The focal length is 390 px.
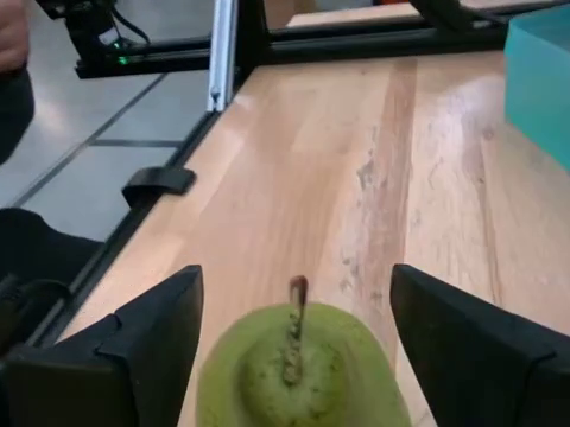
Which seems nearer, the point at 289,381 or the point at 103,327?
the point at 103,327

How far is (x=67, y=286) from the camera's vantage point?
239mm

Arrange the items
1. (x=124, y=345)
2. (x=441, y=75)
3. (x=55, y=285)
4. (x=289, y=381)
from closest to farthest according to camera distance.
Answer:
(x=124, y=345)
(x=289, y=381)
(x=55, y=285)
(x=441, y=75)

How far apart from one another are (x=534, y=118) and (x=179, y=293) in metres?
0.28

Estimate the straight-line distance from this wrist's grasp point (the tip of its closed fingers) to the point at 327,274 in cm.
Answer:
11.4

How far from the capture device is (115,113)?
2.47m

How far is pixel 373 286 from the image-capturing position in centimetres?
21.1

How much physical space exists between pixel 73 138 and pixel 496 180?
2.54 meters

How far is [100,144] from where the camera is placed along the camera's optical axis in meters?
2.17

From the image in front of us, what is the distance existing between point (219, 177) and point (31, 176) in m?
2.19

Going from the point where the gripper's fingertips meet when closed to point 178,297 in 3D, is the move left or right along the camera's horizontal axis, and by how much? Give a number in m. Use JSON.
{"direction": "left", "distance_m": 0.026}

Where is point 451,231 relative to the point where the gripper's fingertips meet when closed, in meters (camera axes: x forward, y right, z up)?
(0.122, 0.094, 0.009)

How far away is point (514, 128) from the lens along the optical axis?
0.978 ft

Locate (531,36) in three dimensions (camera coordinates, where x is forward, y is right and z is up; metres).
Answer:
(0.254, 0.156, 0.113)

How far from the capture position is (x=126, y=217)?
28.8 cm

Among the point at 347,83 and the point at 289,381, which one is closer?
the point at 289,381

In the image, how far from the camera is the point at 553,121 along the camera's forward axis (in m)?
0.25

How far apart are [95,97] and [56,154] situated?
77.1 centimetres

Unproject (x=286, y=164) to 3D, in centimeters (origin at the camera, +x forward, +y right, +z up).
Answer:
(30.8, 0.1, 3.9)

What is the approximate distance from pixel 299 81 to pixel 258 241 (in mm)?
239

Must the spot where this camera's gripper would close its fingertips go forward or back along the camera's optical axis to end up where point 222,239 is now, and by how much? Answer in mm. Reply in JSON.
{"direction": "forward", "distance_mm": 146}

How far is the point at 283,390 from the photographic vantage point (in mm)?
89

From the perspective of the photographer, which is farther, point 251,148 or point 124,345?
point 251,148

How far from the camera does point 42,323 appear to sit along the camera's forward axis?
0.711 feet

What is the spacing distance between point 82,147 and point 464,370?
246.1 centimetres

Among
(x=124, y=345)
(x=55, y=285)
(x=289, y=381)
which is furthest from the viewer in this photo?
(x=55, y=285)

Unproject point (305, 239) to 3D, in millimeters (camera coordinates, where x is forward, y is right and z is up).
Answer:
(244, 12, -16)
